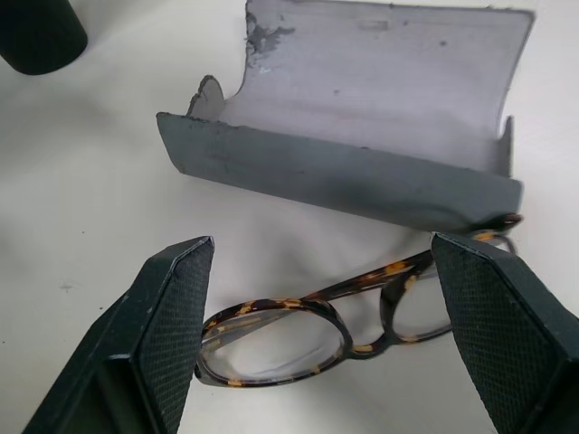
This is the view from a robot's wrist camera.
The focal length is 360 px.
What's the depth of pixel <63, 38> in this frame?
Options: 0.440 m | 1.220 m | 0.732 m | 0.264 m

0.264 m

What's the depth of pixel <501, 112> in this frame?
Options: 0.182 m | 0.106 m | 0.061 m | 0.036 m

0.182 m

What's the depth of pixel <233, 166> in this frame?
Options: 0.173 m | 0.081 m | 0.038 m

0.173 m

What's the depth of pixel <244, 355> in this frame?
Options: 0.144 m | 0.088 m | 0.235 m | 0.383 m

0.144 m

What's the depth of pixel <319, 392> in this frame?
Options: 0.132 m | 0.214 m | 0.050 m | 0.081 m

0.132 m

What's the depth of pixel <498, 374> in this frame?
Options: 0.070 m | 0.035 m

0.070 m

